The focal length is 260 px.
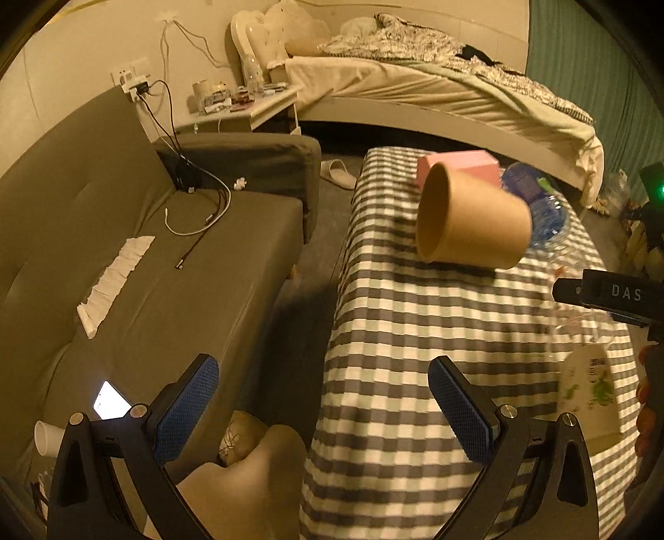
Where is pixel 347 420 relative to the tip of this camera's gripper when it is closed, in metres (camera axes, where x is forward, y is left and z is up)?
(0.018, -0.016, -0.053)

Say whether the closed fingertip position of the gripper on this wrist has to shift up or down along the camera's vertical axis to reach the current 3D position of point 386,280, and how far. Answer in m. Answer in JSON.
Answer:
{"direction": "up", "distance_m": 0.038}

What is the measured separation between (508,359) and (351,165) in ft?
4.21

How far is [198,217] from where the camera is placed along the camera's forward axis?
0.60 m

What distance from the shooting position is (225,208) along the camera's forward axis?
0.61 meters

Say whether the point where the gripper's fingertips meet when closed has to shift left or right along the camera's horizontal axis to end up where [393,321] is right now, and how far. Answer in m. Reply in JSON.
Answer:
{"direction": "right", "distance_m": 0.053}

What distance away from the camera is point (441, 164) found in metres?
0.17

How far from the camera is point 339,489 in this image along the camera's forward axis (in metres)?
0.12

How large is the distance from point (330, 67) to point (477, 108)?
2.367ft

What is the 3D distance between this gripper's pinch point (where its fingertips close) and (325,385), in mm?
61

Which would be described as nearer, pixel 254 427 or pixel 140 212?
pixel 254 427

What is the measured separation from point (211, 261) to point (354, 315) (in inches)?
16.52

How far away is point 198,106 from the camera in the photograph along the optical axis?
0.75 meters

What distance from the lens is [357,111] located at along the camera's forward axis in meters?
1.03

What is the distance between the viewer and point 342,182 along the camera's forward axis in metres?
1.13

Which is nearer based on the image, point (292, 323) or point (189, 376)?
point (189, 376)

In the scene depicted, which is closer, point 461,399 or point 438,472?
point 461,399

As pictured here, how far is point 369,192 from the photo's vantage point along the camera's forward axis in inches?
11.07

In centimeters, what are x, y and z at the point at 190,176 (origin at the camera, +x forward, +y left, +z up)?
(67.3, 41.3, 33.7)

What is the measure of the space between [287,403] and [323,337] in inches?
8.47

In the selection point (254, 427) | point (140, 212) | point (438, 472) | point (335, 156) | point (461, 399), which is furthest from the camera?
point (335, 156)

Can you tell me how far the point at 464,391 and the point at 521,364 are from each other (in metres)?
0.14

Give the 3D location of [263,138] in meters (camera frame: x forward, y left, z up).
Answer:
(0.577, 0.155, 0.382)

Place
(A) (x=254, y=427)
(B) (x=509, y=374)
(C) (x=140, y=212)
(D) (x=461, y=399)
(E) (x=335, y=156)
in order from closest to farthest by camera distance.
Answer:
1. (D) (x=461, y=399)
2. (B) (x=509, y=374)
3. (A) (x=254, y=427)
4. (C) (x=140, y=212)
5. (E) (x=335, y=156)

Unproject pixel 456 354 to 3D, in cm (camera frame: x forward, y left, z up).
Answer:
(16.7, -10.0, -5.3)

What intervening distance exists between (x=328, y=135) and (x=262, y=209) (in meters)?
1.03

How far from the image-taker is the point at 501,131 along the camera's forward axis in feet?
2.73
